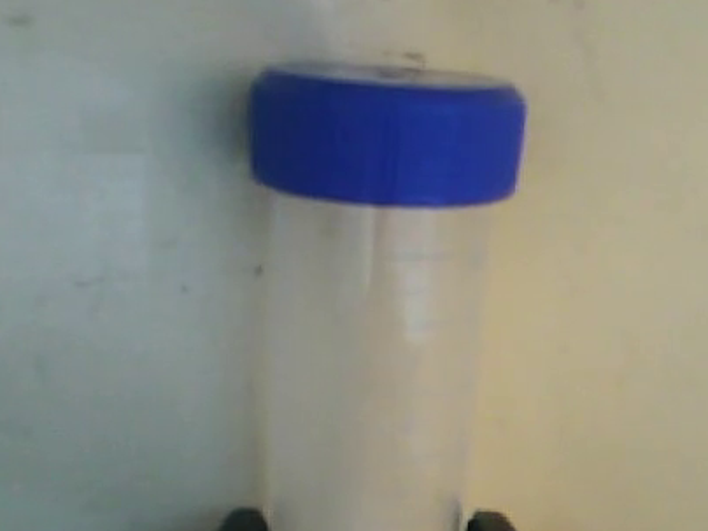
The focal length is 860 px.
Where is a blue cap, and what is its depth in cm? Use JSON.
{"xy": [356, 135], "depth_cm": 8.4}
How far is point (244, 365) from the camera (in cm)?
10.8
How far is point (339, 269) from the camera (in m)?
0.10
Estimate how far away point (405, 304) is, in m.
0.10
